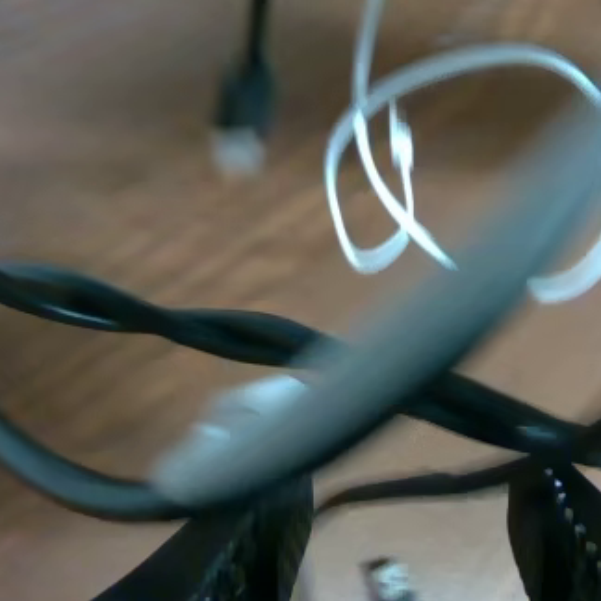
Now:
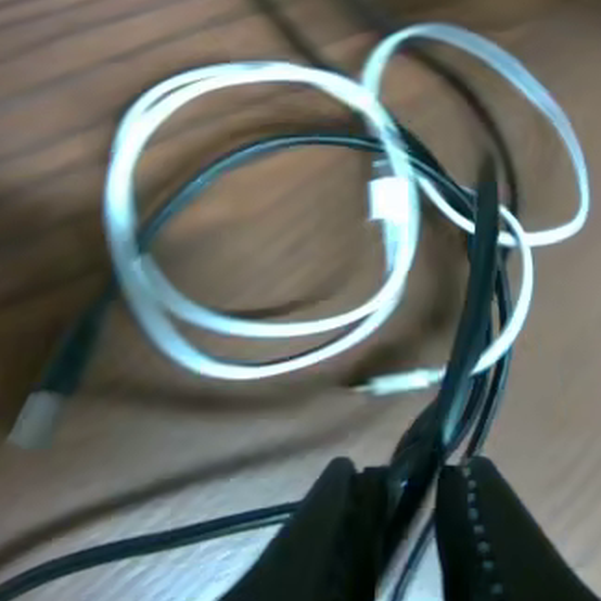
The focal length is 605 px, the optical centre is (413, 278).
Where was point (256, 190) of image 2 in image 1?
[186, 366]
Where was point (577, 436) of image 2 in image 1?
[486, 502]
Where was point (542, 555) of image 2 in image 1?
on the gripper
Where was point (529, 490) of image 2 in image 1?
[445, 556]
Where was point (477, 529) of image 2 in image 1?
on the gripper
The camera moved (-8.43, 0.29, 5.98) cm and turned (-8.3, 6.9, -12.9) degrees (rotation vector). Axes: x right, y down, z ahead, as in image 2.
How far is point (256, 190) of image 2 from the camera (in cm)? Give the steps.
Match in image 1: (186, 366)
Lens distortion: small
With the camera's turn undone = (186, 366) rotated by (8.3, -6.9, 12.9) degrees = (95, 217)
Parallax in x = 95 - 256 = -161 px
Pixels from centre = 95 - 413 = -318 px
Depth = (focal length * move right - pixels from centre * move ahead) / parallax = (605 * (-8.43) - (-318) * 5.98) / (-161) = (-5100.15 - (-1901.64)) / (-161) = -3198.51 / (-161) = 19.9 cm
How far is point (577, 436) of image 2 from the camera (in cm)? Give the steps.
Match in image 1: (486, 502)
Lens distortion: small
With the camera's turn undone = (486, 502) rotated by (8.3, -6.9, 12.9) degrees = (372, 409)
Parallax in x = 372 - 577 = -205 px
Pixels from centre = 372 - 413 = -41 px
Depth = (focal length * move right - pixels from centre * move ahead) / parallax = (605 * (-8.43) - (-41) * 5.98) / (-205) = (-5100.15 - (-245.18)) / (-205) = -4854.97 / (-205) = 23.7 cm
